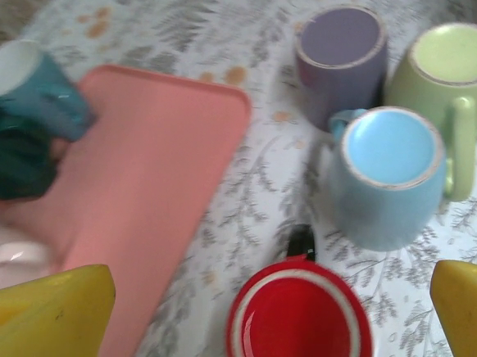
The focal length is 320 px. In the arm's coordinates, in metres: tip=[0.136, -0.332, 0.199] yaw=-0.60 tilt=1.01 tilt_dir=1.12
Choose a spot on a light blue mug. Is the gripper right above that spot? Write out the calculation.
Light blue mug: at (387, 176)
Spot straight below the gripper: (313, 311)
Offset right in the picture ≈ 0.051 m
Offset up in the picture ≈ 0.066 m
Picture right, in the arm's axes = (cos(yaw), sin(yaw)) = (cos(-0.60), sin(-0.60)) = (0.825, -0.565)
Picture up, in the arm's axes = (-sin(yaw), cos(yaw)) = (0.565, 0.825)
Move = offset right × picture right + offset up × picture up = 0.051 × (0.825, -0.565) + 0.066 × (0.565, 0.825) = (0.079, 0.026) m
Goal = tip + move = (0.136, -0.332) + (0.079, 0.026) = (0.215, -0.306) m
Distance to move = √(0.079² + 0.026²) = 0.083 m
Lined up (within 0.02 m)? 0.083 ≥ 0.02, so no
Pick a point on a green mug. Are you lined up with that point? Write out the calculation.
Green mug: at (28, 168)
Spot straight below the gripper: (313, 311)
Offset right in the picture ≈ -0.291 m
Offset up in the picture ≈ 0.149 m
Picture right, in the arm's axes = (cos(yaw), sin(yaw)) = (cos(-0.60), sin(-0.60)) = (0.825, -0.565)
Picture up, in the arm's axes = (-sin(yaw), cos(yaw)) = (0.565, 0.825)
Move = offset right × picture right + offset up × picture up = -0.291 × (0.825, -0.565) + 0.149 × (0.565, 0.825) = (-0.156, 0.287) m
Goal = tip + move = (0.136, -0.332) + (-0.156, 0.287) = (-0.020, -0.045) m
Distance to move = √((-0.156)² + 0.287²) = 0.327 m
Lined up (within 0.02 m)? 0.327 ≥ 0.02, so no
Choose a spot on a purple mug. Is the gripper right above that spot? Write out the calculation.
Purple mug: at (341, 47)
Spot straight below the gripper: (313, 311)
Offset right in the picture ≈ 0.041 m
Offset up in the picture ≈ 0.190 m
Picture right, in the arm's axes = (cos(yaw), sin(yaw)) = (cos(-0.60), sin(-0.60)) = (0.825, -0.565)
Picture up, in the arm's axes = (-sin(yaw), cos(yaw)) = (0.565, 0.825)
Move = offset right × picture right + offset up × picture up = 0.041 × (0.825, -0.565) + 0.190 × (0.565, 0.825) = (0.141, 0.134) m
Goal = tip + move = (0.136, -0.332) + (0.141, 0.134) = (0.277, -0.198) m
Distance to move = √(0.141² + 0.134²) = 0.195 m
Lined up (within 0.02 m)? 0.195 ≥ 0.02, so no
